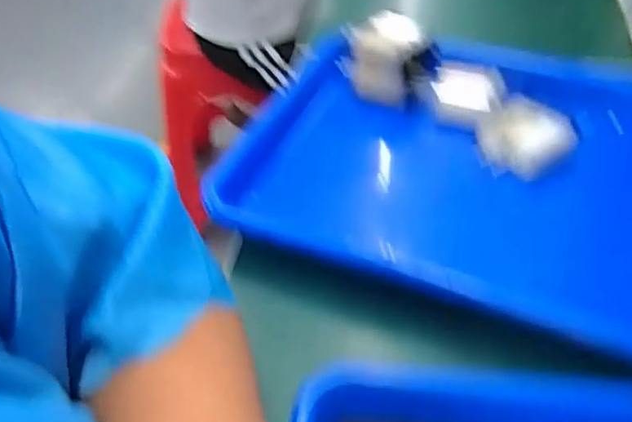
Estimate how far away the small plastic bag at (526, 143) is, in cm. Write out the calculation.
Edge pixels: (486, 160), (558, 111)
Actual span ≈ 6.2 cm
Span in the image = √((558 − 486)² + (160 − 111)²) = 87 px
Focal length ≈ 590 px
Depth = focal length × actual span / span in the image = 590 × 6.2 / 87 = 42.0 cm
